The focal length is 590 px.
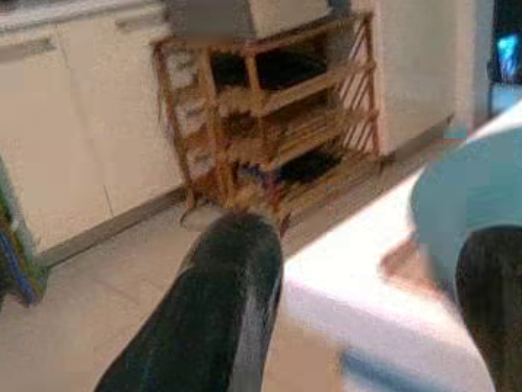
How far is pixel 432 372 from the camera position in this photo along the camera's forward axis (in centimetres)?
23.6

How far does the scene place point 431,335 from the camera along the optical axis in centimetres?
23.6

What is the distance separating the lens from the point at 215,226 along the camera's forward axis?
3.79 inches

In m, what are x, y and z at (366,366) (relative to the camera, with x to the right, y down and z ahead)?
(0.053, 0.085, 0.290)

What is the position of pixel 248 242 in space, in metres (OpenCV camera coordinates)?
(-0.002, 0.007, 0.088)

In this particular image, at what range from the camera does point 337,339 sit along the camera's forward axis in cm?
27.3

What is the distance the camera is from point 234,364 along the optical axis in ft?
0.22

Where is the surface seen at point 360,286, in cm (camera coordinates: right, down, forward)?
(4.7, 4.3, 27.5)

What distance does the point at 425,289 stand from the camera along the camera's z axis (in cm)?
26.2

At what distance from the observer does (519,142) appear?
313 millimetres

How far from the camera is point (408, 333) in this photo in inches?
9.55

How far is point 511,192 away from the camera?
0.29 m
